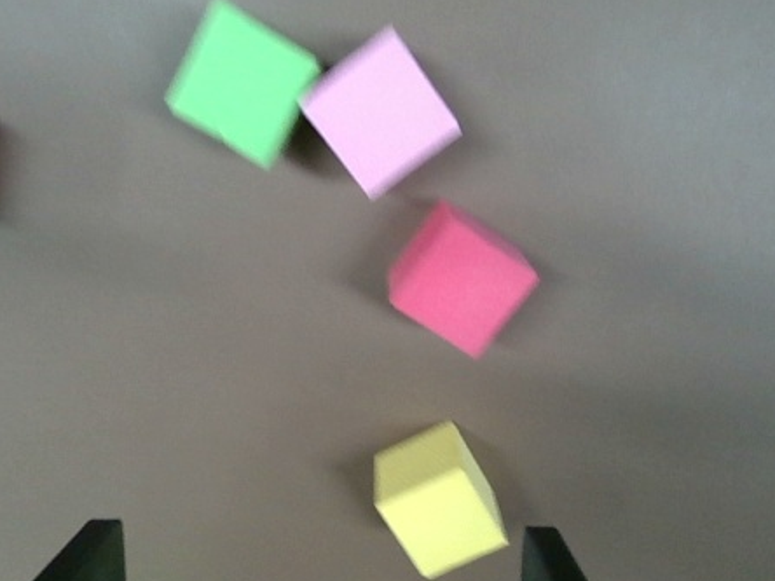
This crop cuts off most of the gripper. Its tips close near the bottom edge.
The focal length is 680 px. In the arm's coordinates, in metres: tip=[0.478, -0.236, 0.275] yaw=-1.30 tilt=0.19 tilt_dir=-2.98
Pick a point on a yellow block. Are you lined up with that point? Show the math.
Yellow block: at (440, 496)
Spot straight below the gripper: (359, 278)
Error right in the image ≈ 0.049 m
Error up in the image ≈ -0.125 m
Image right, in the arm's axes = (cos(yaw), sin(yaw)) = (cos(-1.30), sin(-1.30)) = (0.267, -0.964)
Image up, in the arm's axes = (-sin(yaw), cos(yaw)) = (0.964, 0.267)
Move = error right * image right + error up * image up = 0.049 * (0.267, -0.964) + (-0.125) * (0.964, 0.267) = (-0.107, -0.081) m
Goal = tip + move = (0.478, -0.236) + (-0.107, -0.081) = (0.371, -0.317) m
Length of the move = sqrt((-0.107)^2 + (-0.081)^2) = 0.134 m
Lined up (within 0.02 m)? 0.134 >= 0.02, so no
